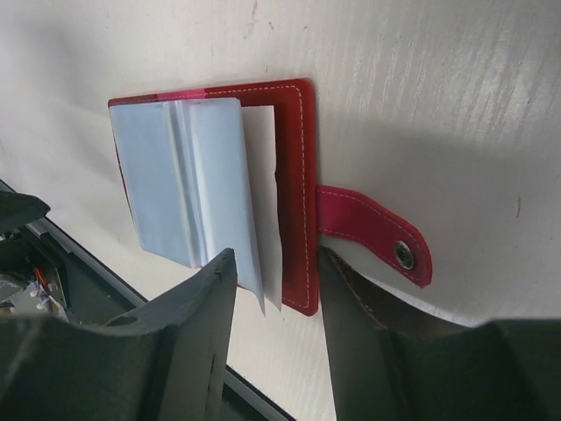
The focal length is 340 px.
Seen from the wrist camera, the little red tab strap near (349, 215) is offset from the fingertips by 1.1 inches right.
The forward distance from the fingertips along the gripper's axis to the little red tab strap near (349, 215) is 0.2 inches.
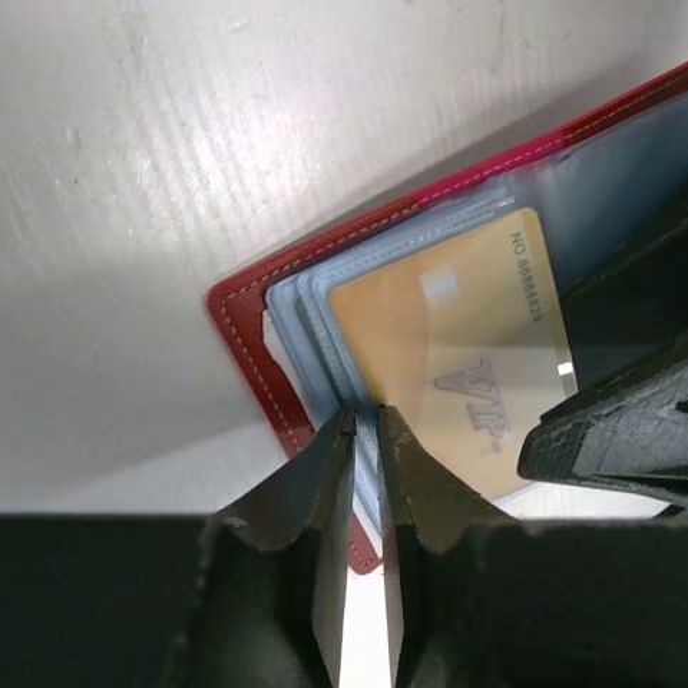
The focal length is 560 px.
Seen from the wrist camera, the wallet near (596, 175) is offset from the fingertips by 2.4 inches right.
The forward distance from the fingertips along the gripper's axis to the wallet near (596, 175) is 1.9 inches.
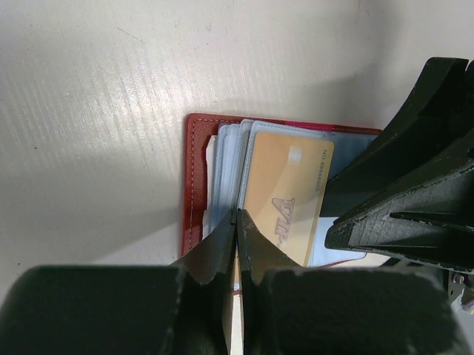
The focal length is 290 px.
Seen from the wrist camera, the thin credit card near (290, 166) is offset from the fingertips by 1.2 inches right.
The forward distance from the fingertips along the gripper's axis to the thin credit card near (290, 166) is 1.1 inches.
